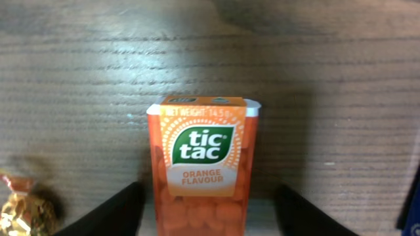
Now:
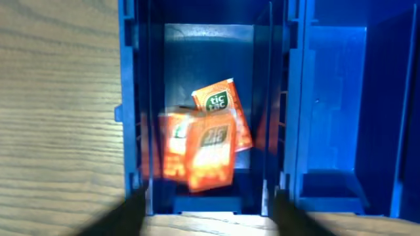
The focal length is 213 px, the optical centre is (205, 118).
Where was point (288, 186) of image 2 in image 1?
out of view
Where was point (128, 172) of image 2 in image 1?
out of view
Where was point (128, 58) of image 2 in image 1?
out of view
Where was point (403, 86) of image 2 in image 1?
out of view
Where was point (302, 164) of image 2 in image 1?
out of view
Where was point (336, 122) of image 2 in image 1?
out of view
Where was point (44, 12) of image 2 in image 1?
out of view
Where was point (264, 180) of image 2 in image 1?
out of view
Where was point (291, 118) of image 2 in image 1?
out of view
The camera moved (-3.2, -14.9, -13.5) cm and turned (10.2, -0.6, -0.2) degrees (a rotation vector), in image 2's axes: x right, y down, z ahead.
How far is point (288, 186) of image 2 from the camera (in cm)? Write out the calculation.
Match in image 1: out of view, so can't triangulate
Depth ≈ 11.4 cm
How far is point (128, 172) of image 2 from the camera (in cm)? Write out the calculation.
Match in image 1: out of view, so can't triangulate
Depth ≈ 11.0 cm
